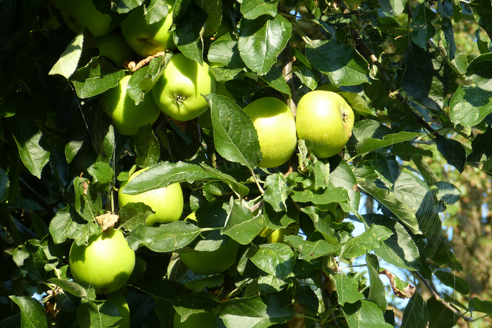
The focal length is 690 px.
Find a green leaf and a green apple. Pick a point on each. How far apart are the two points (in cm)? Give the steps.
Green leaf: at (180, 175), depth ≈ 66.8 cm
Green apple: at (273, 130), depth ≈ 73.5 cm
Gap in the image plane ≈ 10.4 cm
Depth gap = 73.5 - 66.8 = 6.7 cm
Total distance = sqrt(gap in the image plane^2 + depth gap^2) = sqrt(10.4^2 + 6.7^2) = 12.4 cm
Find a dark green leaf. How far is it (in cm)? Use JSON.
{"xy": [233, 131], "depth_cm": 71.5}
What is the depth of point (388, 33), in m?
0.968
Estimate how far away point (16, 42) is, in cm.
78.9
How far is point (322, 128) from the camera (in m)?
0.738
